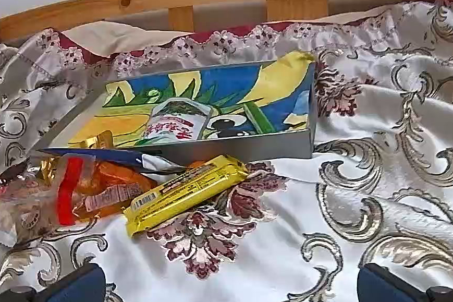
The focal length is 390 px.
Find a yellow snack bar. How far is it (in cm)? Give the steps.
Pixel: (222, 172)
Endpoints: (127, 221), (240, 162)
Size in the image = sqrt((240 - 127)^2 + (221 - 162)^2) = 127 px
True size ≈ 10.9 cm
Depth = focal length * true size / size in the image = 390 * 10.9 / 127 = 33.5 cm
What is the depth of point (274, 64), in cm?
58.5
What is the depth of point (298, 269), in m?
0.270
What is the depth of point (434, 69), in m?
0.413
